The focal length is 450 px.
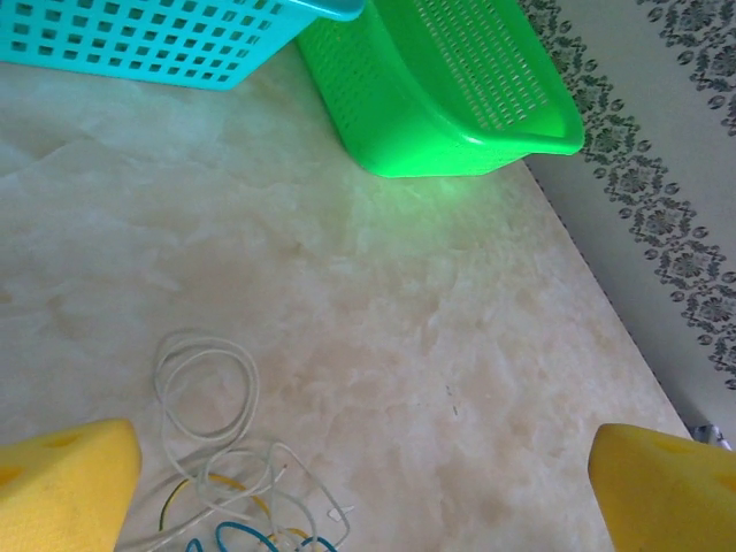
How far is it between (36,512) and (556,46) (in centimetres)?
67.5

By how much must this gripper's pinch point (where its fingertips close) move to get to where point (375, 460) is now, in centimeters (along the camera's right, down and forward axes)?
(0.8, 6.9, 16.4)

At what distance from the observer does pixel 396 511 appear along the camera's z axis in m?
0.25

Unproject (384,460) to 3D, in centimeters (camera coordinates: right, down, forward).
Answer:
(1.4, 10.5, 26.1)

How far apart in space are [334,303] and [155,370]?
4.51 inches

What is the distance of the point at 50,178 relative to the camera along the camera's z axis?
218 mm

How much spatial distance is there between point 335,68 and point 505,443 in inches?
11.83

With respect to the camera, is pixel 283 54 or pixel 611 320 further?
pixel 611 320

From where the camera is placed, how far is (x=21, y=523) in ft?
0.21

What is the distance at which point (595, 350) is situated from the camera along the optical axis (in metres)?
0.46

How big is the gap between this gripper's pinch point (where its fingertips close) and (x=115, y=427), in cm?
4.9

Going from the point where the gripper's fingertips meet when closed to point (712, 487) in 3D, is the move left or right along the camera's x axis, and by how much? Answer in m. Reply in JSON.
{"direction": "right", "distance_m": 0.051}

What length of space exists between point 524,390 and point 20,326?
0.34m

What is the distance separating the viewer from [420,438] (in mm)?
283

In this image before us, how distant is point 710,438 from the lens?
54.3cm

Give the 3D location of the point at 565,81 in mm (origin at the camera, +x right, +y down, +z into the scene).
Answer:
(263, -255, 576)

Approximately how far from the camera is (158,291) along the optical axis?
0.741 ft

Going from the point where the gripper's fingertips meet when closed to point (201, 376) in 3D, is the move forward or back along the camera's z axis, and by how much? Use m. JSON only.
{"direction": "forward", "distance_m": 0.127}

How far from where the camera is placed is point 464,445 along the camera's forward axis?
302 millimetres

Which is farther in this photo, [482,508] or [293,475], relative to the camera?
[482,508]

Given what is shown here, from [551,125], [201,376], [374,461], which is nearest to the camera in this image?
[201,376]

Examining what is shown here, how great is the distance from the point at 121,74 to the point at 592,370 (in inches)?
18.06

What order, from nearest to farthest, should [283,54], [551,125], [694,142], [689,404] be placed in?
[283,54] < [551,125] < [694,142] < [689,404]

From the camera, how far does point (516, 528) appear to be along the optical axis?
0.30m

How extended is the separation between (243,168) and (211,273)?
0.267 ft

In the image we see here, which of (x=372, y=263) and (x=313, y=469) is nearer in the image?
(x=313, y=469)

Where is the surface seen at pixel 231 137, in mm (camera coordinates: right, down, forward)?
(-84, -93, 296)
